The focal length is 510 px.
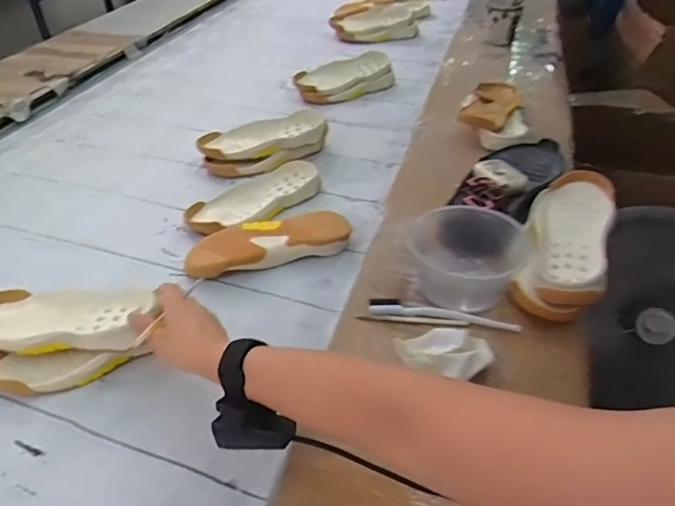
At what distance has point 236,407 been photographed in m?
0.433

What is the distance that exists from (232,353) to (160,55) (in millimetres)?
1232

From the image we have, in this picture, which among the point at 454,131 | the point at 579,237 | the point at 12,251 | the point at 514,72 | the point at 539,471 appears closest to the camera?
the point at 539,471

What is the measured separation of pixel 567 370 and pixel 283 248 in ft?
1.285

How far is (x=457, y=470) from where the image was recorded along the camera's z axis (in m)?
0.306

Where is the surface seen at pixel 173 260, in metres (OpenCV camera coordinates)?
(-0.242, 0.011, 0.737)

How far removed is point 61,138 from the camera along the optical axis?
100.2 centimetres

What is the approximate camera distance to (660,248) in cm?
110.6

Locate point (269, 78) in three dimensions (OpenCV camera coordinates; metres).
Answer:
(-0.176, -0.445, 1.289)

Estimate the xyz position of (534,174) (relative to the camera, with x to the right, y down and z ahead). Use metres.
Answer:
(0.317, -0.127, 0.834)

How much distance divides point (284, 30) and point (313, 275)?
1152mm

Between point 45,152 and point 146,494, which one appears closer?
point 146,494

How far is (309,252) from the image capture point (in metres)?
0.739

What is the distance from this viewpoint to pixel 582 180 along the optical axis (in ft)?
2.366

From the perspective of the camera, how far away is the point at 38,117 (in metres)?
1.091

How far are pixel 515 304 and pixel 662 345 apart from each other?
0.692 meters

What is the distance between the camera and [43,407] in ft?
1.765

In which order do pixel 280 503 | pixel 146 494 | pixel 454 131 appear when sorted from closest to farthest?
1. pixel 280 503
2. pixel 146 494
3. pixel 454 131

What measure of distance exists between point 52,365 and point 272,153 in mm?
515

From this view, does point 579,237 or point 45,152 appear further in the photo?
point 45,152

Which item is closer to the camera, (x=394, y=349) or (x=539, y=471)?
(x=539, y=471)

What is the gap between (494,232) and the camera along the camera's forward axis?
63.8 cm

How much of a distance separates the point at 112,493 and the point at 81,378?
0.468 ft
